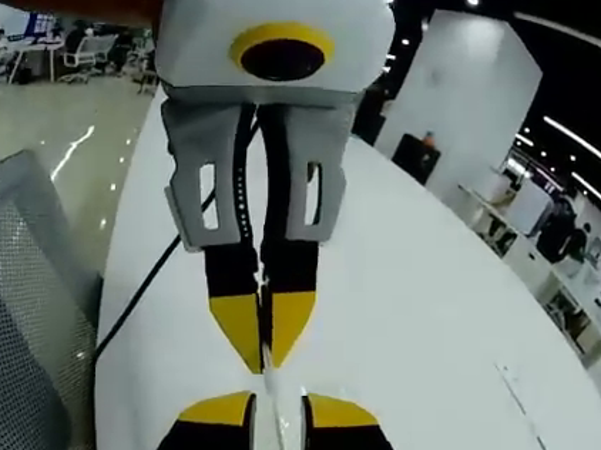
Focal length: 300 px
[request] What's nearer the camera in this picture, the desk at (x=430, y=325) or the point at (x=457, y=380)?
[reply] the point at (x=457, y=380)
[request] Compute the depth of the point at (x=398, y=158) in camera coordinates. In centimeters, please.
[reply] about 261.4cm
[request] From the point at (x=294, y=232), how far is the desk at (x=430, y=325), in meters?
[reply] about 0.402m
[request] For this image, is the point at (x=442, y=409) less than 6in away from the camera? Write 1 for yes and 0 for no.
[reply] 0
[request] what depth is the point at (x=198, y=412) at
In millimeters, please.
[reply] about 76mm
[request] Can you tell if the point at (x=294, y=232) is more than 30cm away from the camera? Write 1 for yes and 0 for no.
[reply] 0
